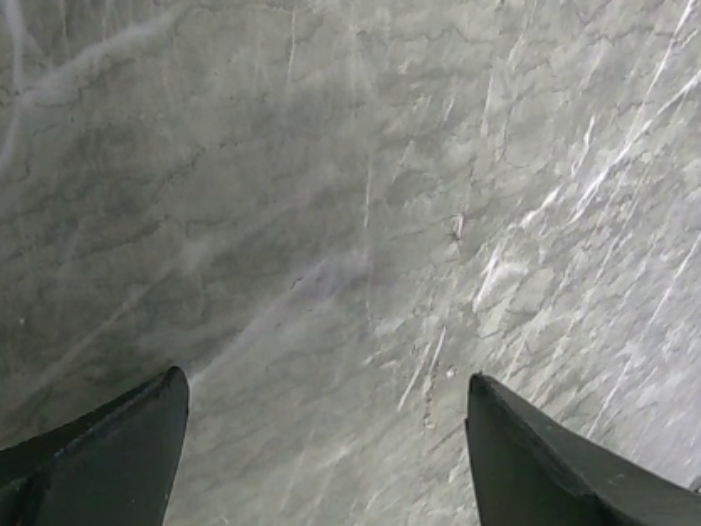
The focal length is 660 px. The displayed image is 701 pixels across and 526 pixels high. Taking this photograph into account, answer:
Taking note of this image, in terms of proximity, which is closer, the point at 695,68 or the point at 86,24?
the point at 86,24

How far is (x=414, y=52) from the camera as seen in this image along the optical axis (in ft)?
0.504

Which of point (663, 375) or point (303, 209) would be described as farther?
point (663, 375)

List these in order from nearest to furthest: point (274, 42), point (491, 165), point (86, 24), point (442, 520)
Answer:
point (86, 24), point (274, 42), point (491, 165), point (442, 520)

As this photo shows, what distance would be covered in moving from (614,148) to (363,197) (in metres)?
0.108

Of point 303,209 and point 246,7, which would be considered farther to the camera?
point 303,209

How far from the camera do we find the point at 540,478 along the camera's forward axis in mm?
90

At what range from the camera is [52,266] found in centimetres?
12.1

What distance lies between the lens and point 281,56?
0.436 ft

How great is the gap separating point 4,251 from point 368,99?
0.269ft

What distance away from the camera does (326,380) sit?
18.3 centimetres

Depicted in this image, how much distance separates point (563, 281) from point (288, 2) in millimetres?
156

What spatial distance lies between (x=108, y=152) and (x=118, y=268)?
2.3 cm

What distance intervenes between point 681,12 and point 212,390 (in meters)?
0.187

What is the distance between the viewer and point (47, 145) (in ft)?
0.368

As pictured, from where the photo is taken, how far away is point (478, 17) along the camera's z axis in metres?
0.161

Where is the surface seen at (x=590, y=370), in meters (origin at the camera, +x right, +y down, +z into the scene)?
(0.108, 0.048, 0.292)

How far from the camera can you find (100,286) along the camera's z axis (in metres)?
0.128

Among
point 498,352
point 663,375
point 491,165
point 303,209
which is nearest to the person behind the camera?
point 303,209

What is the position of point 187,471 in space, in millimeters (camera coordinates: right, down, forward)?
(-42, 53, 164)

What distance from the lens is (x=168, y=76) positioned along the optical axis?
0.120 m

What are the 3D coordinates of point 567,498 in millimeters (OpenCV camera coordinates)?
(27, 29, 80)
